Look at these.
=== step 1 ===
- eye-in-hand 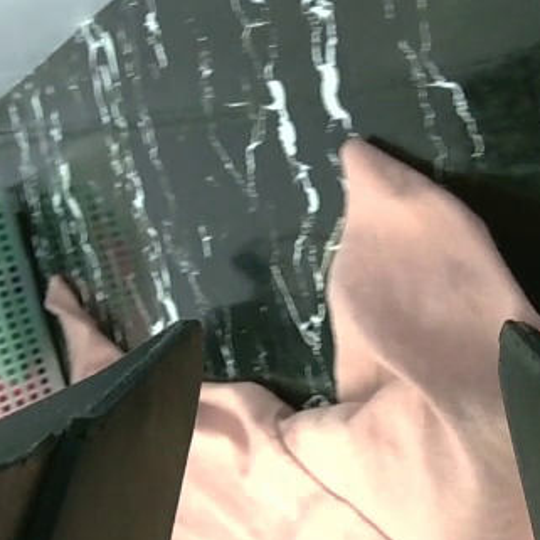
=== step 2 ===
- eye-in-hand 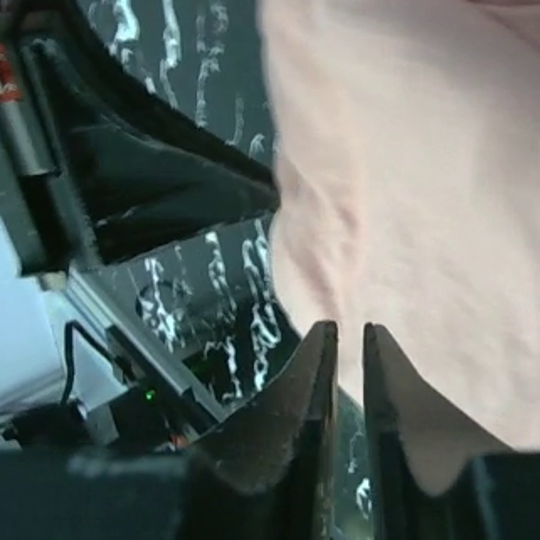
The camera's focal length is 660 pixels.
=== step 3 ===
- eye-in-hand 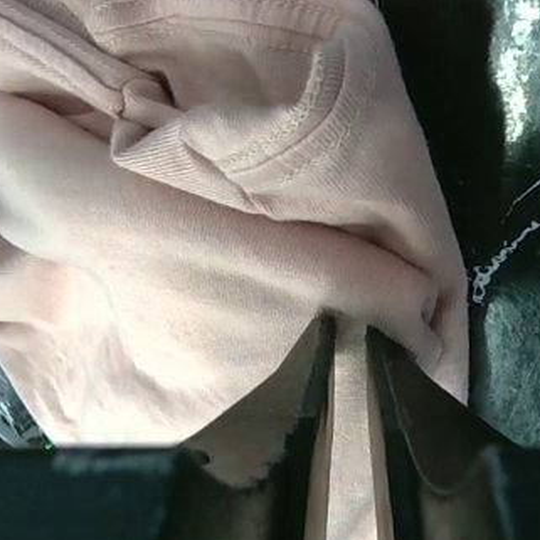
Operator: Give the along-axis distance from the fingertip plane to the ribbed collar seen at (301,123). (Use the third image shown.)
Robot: 7 mm
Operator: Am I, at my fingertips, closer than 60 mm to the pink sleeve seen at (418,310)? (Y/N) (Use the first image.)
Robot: Y
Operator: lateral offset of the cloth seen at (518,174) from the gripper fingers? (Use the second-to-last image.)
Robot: 47 mm right
